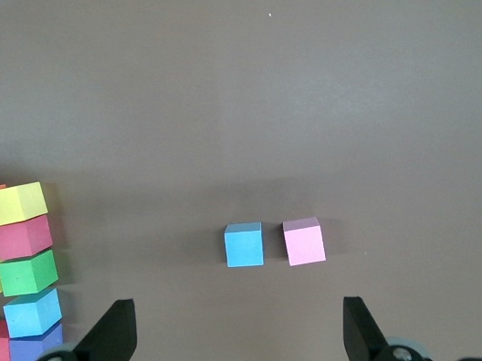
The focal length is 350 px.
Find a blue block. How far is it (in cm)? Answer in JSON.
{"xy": [244, 238], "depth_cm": 58.8}
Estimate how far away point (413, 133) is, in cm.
61.1
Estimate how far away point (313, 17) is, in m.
0.59
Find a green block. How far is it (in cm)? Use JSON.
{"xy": [22, 276], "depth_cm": 60.4}
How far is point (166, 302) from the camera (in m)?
0.67
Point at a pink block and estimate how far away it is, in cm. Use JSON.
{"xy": [18, 240], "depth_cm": 59.5}
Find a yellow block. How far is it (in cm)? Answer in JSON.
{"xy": [16, 203], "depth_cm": 58.6}
